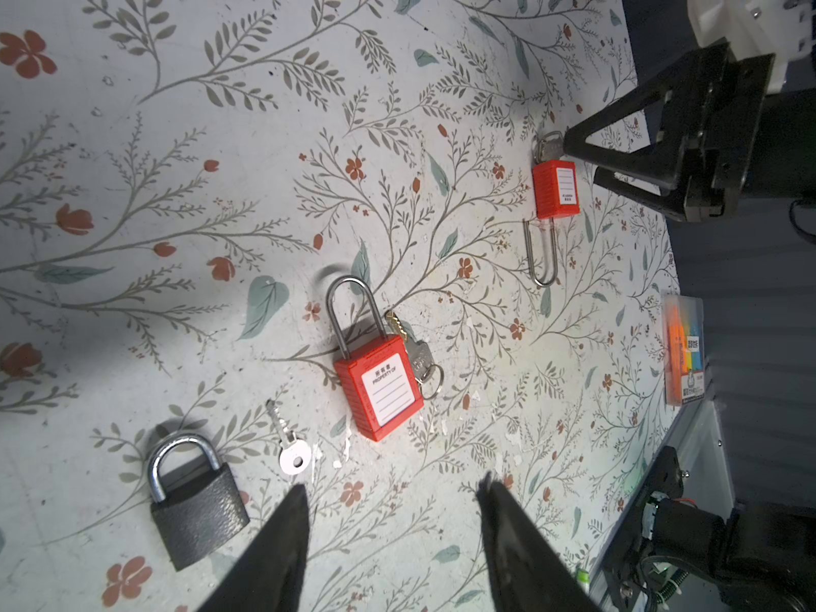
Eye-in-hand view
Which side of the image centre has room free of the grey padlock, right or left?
Right.

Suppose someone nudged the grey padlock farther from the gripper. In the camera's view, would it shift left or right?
Left.

